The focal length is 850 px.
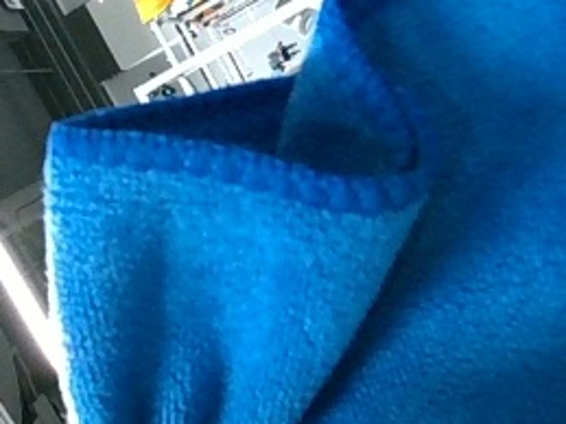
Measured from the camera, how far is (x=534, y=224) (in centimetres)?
14.2

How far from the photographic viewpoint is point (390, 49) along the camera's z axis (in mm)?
141

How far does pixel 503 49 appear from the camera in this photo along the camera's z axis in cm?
14.2

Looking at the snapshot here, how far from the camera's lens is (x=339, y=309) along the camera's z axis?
0.433 feet

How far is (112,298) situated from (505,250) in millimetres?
64

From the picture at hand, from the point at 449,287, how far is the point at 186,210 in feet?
0.150

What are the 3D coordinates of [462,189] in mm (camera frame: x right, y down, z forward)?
(29, -4, 141)

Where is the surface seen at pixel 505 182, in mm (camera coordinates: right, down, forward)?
(36, -5, 141)

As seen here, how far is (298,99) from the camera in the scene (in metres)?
0.138

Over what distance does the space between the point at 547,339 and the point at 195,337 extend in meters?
0.058

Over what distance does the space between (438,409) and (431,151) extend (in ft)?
0.142

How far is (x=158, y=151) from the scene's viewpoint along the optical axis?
0.126 m

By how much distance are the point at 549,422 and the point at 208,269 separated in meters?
0.063

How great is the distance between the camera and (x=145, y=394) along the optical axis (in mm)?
135

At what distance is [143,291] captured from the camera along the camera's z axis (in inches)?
5.18

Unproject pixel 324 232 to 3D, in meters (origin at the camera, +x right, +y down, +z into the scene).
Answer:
(0.006, 0.003, 0.127)

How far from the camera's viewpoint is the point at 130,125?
139 millimetres
